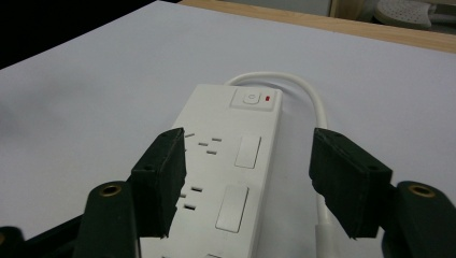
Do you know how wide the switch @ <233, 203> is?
1.4 cm

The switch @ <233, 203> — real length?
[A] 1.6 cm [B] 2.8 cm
B

